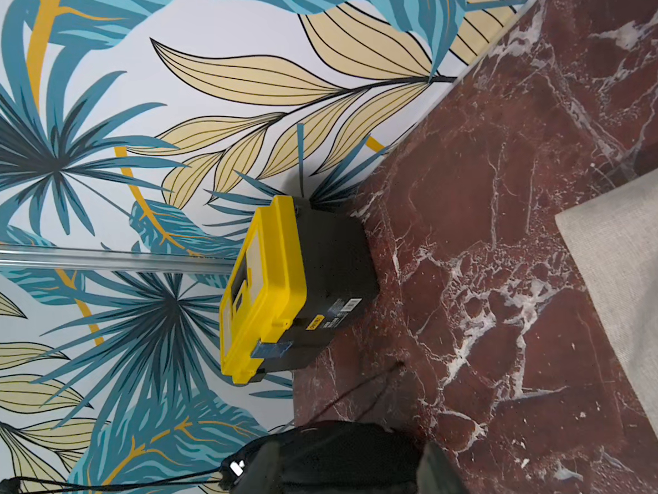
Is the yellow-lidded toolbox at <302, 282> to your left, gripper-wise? yes
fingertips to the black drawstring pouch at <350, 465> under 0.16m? no
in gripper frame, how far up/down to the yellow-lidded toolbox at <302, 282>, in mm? down: 174mm
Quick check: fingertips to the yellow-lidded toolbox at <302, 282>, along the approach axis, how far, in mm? 367mm
